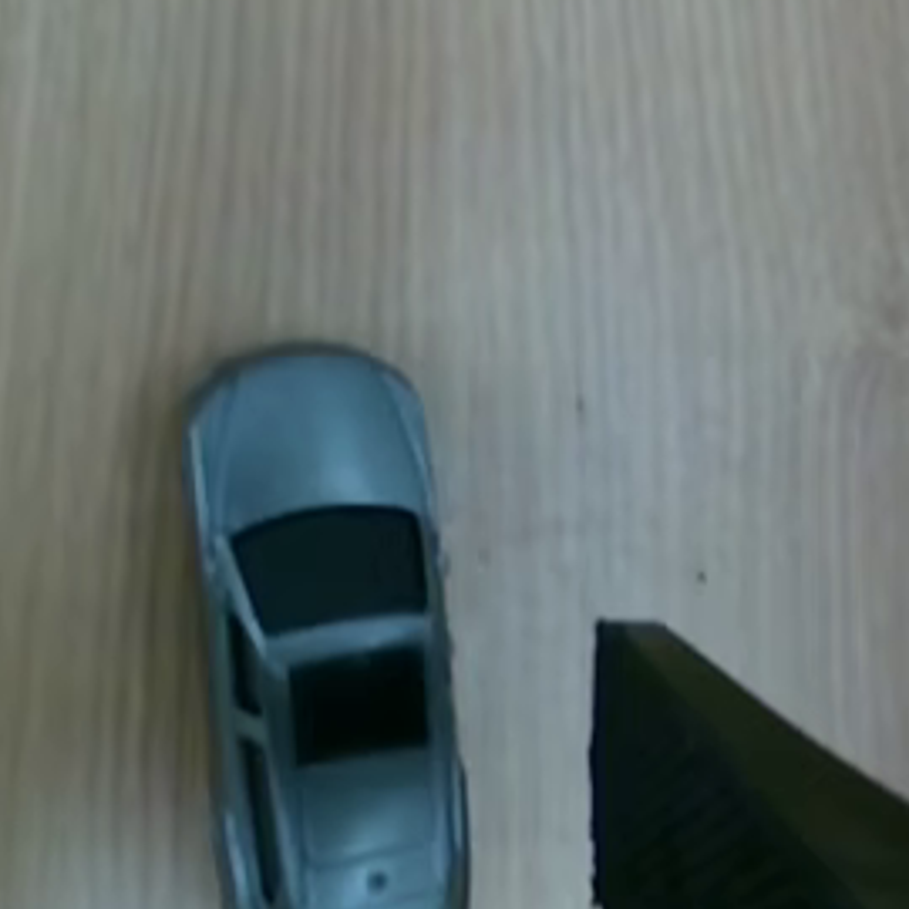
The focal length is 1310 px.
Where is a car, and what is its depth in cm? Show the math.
Pixel: (308, 439)
Endpoints: (209, 677), (450, 657)
Apparent size = sqrt((450 - 209)^2 + (677 - 657)^2) = 242 px
Real size ≈ 2.5 cm
Depth = focal length * real size / apparent size = 1310 * 2.5 / 242 = 13.5 cm
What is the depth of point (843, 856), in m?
0.072
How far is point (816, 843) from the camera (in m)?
0.074
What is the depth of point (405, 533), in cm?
13.6
